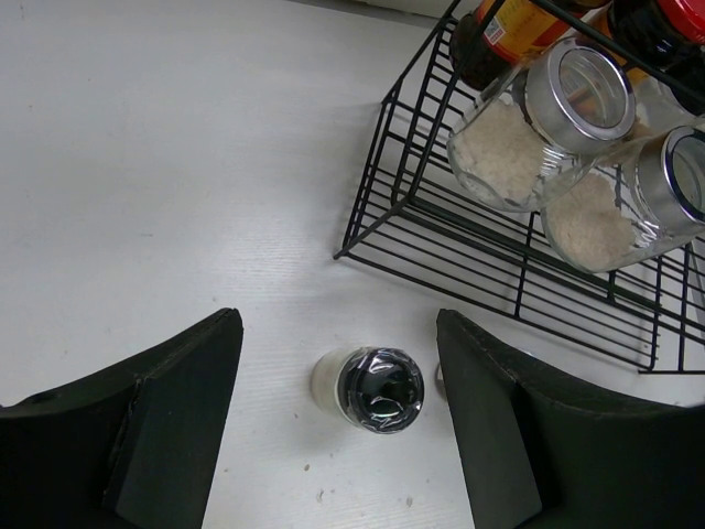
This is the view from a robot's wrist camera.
Prompt: Please compare the black-lidded jar near (369,387) and point (240,152) and say which is nearer to the camera.
Response: The black-lidded jar near (369,387).

Prompt: Find the distance between point (422,447) and the camera. I need it in cm.
Response: 42.9 centimetres.

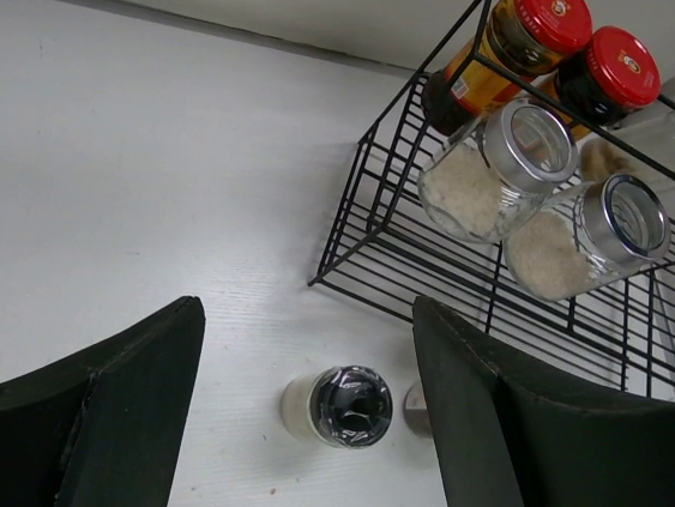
Prompt: Please compare the dark-lidded jar near (347,406) and point (343,199) and say which is nearer to the camera.
Response: The dark-lidded jar near (347,406).

Prompt: Find the distance between point (24,187) and the camera. I need it in cm.
Response: 41.7 centimetres.

